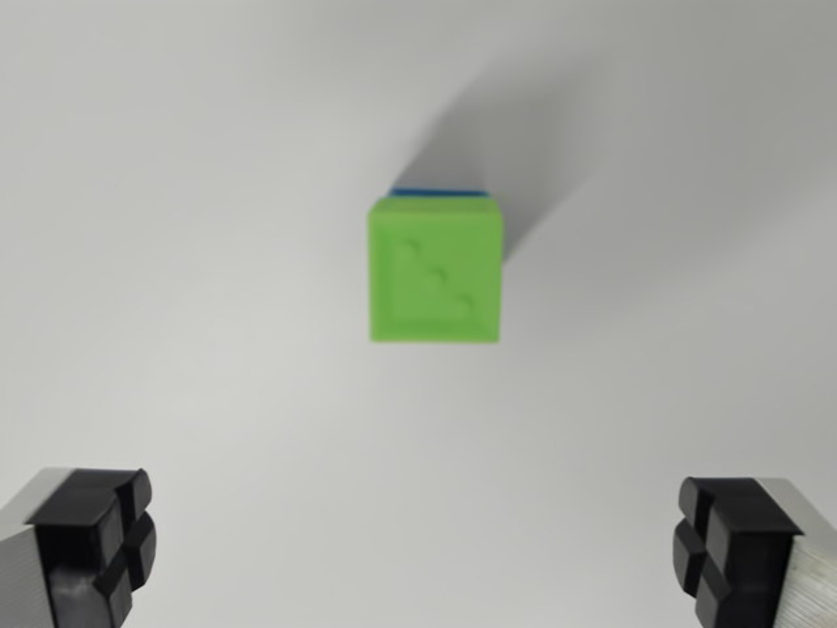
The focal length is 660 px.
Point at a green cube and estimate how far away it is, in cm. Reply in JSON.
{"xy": [434, 245], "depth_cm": 26.2}
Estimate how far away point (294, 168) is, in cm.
35.7
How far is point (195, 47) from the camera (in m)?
0.34
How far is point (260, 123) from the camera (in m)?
0.35
